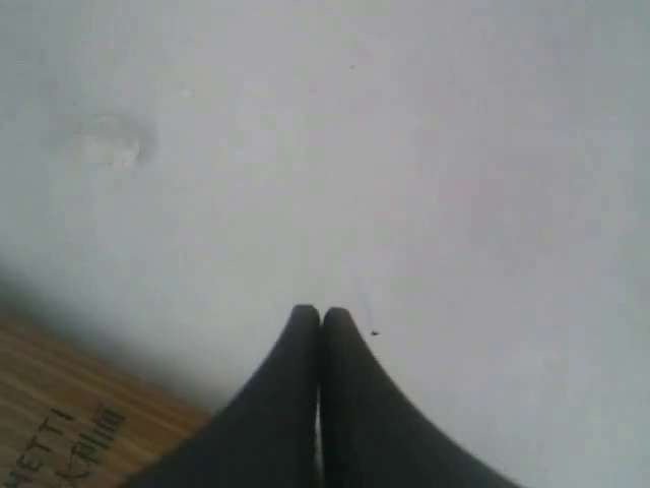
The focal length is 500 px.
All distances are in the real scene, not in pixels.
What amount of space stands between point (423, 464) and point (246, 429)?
2.4cm

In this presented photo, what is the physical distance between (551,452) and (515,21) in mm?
188

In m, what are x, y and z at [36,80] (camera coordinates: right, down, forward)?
(-0.103, -0.050, 0.181)

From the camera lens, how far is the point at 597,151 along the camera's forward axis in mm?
221

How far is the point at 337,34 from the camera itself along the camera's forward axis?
0.653 feet

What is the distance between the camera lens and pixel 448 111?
0.209m

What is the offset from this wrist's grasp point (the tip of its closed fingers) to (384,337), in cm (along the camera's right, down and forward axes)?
(2.6, 1.7, 9.1)

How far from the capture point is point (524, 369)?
0.725 feet

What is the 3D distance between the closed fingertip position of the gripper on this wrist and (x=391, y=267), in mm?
95

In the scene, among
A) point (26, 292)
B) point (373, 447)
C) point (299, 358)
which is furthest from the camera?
point (26, 292)

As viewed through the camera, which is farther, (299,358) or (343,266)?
(343,266)

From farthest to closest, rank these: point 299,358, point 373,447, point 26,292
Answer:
point 26,292 > point 299,358 > point 373,447

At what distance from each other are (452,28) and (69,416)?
20.7cm

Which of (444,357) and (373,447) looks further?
(444,357)

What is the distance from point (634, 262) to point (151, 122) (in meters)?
0.215

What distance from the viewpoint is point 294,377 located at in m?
0.087

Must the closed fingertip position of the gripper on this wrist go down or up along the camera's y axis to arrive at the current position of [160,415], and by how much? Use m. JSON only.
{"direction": "down", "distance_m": 0.042}

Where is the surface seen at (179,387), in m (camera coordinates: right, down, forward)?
(-0.057, 0.066, 0.200)

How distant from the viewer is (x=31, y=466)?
16.9cm

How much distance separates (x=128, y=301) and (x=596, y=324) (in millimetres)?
200

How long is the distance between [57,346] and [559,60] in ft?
0.760

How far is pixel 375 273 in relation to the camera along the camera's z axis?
209 millimetres

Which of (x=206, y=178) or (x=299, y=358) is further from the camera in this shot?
(x=206, y=178)

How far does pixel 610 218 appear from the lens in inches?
8.81

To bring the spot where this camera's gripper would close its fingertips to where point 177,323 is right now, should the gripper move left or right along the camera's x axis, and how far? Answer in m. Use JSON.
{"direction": "left", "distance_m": 0.057}

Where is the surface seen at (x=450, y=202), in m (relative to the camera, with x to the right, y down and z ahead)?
(0.053, -0.008, 0.211)

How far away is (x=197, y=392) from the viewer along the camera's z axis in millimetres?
199
